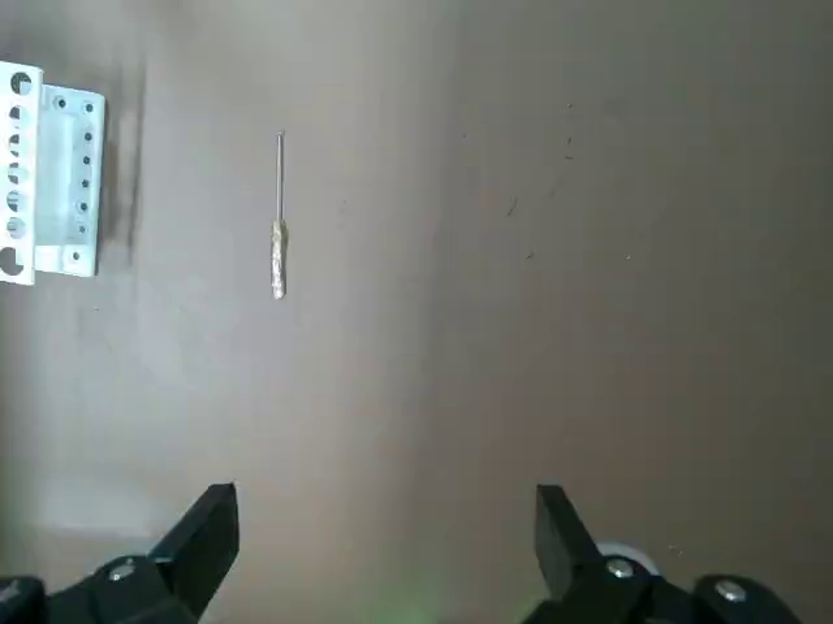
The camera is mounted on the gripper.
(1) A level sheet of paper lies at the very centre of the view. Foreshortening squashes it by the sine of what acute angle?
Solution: Roughly 81°
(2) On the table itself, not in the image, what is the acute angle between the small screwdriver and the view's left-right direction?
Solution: Roughly 88°
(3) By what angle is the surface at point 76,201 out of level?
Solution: Roughly 29°
